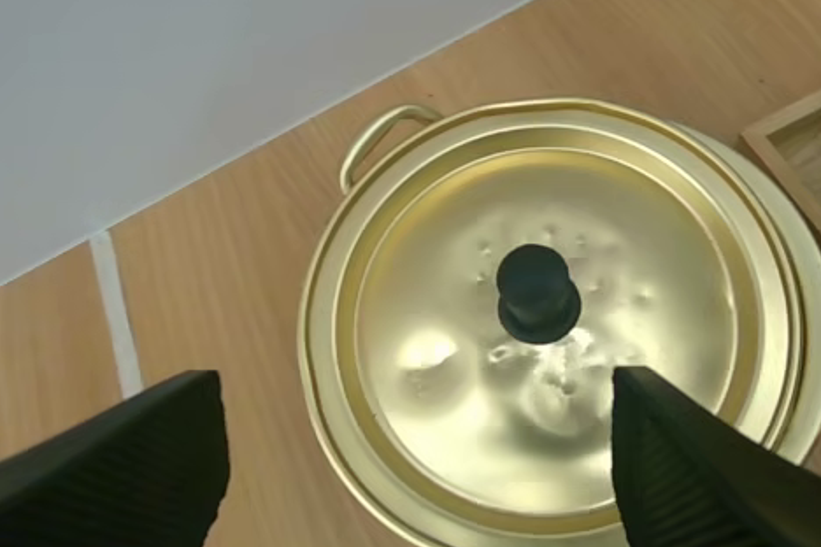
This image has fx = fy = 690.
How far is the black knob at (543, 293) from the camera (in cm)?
21.8
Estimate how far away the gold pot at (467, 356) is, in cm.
23.3
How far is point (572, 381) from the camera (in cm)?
22.2
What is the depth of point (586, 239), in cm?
24.3
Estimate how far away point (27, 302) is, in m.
0.385
